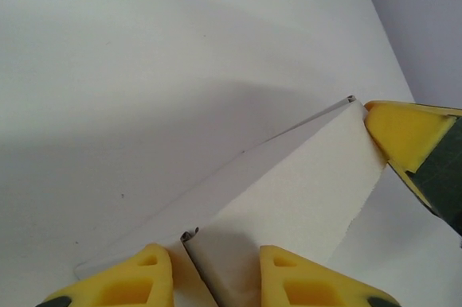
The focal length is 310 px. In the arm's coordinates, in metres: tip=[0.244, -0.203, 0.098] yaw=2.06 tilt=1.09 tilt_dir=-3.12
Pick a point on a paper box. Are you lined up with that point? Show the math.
Paper box: pixel (301, 189)
Going straight down, the gripper lands at: (225, 264)
Offset right in the image ~ 0.032 m
Offset up in the image ~ 0.028 m
Image right, in the arm's axes = (cos(yaw), sin(yaw)) = (cos(2.06), sin(2.06)) = (-0.470, 0.883)
Image up, in the arm's axes = (-sin(yaw), cos(yaw)) = (-0.883, -0.470)
Move = offset right * image right + offset up * image up = 0.032 * (-0.470, 0.883) + 0.028 * (-0.883, -0.470) = (-0.040, 0.015) m
Target = tip + move = (0.244, -0.203) + (-0.040, 0.015) = (0.204, -0.188) m
Distance to move = sqrt((-0.040)**2 + 0.015**2) = 0.043 m
Lined up (within 0.02 m)? 0.043 >= 0.02, so no
